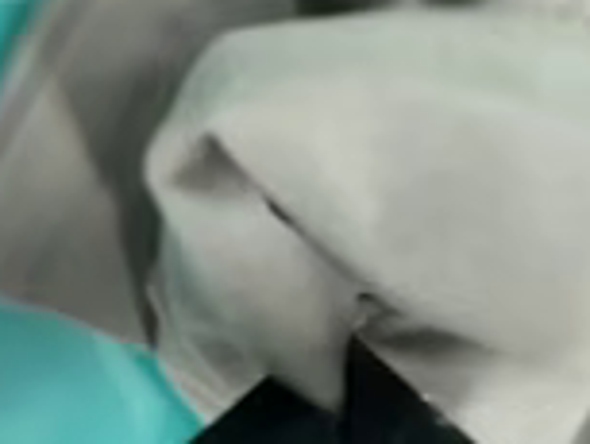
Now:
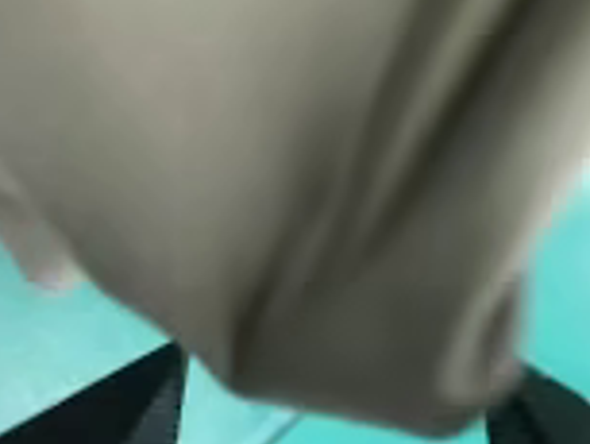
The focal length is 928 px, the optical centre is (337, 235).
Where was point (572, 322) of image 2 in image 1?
out of view
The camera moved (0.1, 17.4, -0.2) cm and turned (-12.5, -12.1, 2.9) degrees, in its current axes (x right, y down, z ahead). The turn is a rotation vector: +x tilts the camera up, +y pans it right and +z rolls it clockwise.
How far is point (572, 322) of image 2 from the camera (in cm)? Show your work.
In image 1: out of view, so can't triangulate
Depth ~ 38.9 cm
